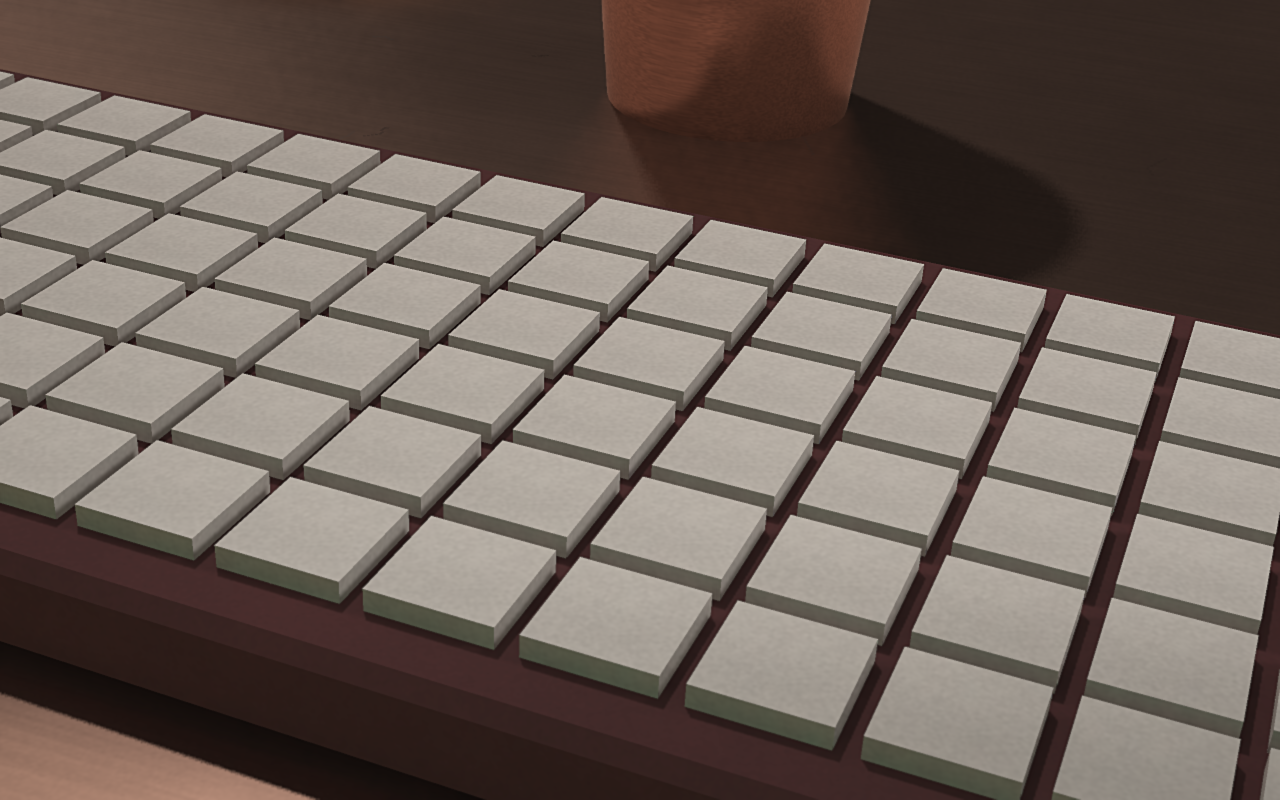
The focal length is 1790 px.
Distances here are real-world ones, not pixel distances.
How far does point (607, 786) sit from point (671, 470)?
about 0.050 m
Of the two, point (790, 532) and point (1259, 366), which is closest to the camera?
point (790, 532)
Check if point (671, 470) is closer to camera than point (607, 786). Answer yes or no.
no
how far is it point (781, 774) to point (668, 718)
about 0.014 m
Which one is farther, camera-wise: point (139, 471) or point (781, 774)?
point (139, 471)
i need the depth for point (668, 718)
about 0.185 m
